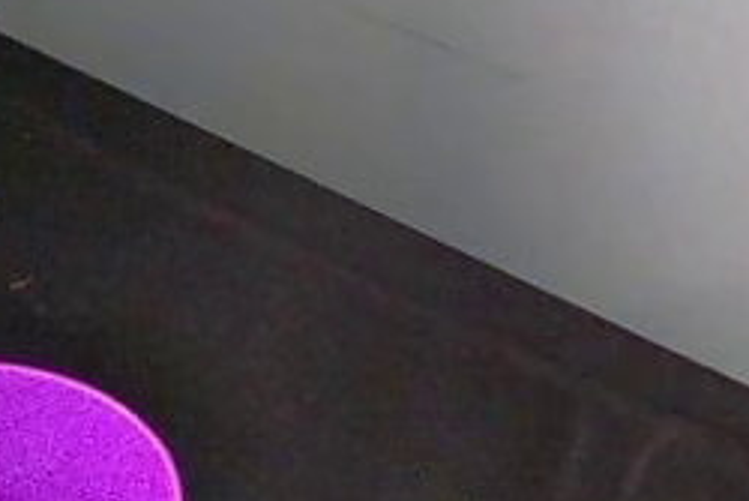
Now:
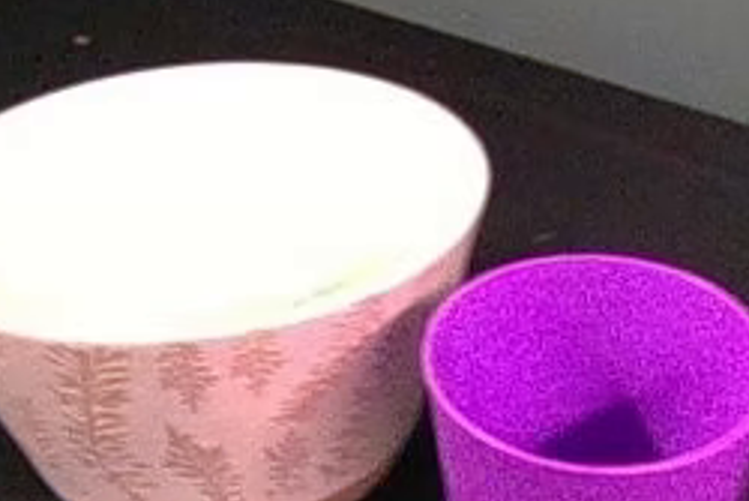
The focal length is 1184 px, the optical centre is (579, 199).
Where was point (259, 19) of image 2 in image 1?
out of view
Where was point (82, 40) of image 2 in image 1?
out of view
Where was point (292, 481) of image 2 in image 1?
out of view
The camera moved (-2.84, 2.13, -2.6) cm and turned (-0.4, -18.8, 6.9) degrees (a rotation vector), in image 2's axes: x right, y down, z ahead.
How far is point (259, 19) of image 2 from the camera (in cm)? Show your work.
Same point in image 1: out of view, so can't triangulate
Depth by eye: about 56.0 cm
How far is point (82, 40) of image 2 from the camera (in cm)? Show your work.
Same point in image 1: out of view, so can't triangulate
Depth by eye: about 53.4 cm
